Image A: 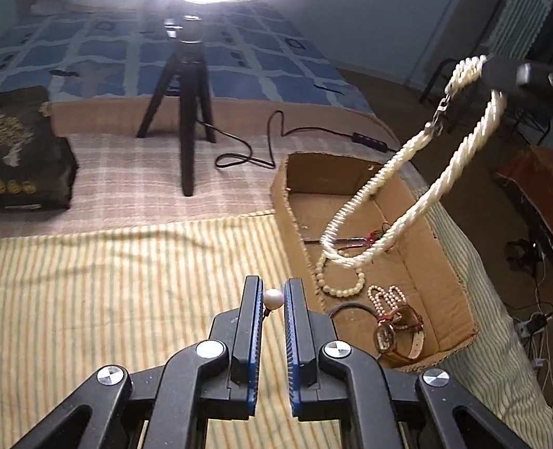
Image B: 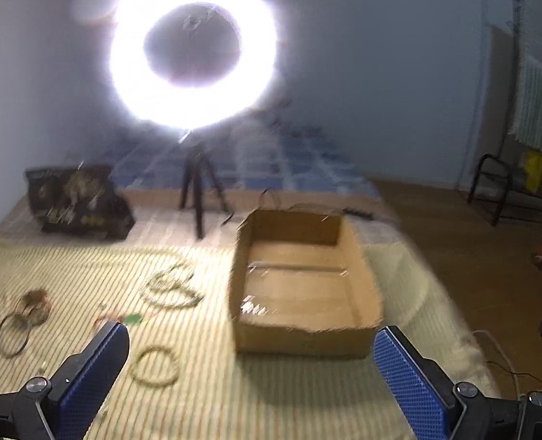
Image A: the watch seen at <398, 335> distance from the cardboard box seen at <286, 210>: 182 millimetres
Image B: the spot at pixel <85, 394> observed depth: 63 millimetres
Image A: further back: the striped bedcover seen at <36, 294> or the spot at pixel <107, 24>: the spot at pixel <107, 24>
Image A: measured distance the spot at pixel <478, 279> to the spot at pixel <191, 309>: 408 millimetres
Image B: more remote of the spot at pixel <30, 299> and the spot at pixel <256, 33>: the spot at pixel <256, 33>
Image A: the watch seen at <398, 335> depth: 317 millimetres
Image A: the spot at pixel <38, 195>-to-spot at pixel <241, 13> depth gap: 733 millimetres
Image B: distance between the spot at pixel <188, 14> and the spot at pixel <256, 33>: 117 millimetres
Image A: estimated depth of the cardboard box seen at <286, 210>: 316 millimetres
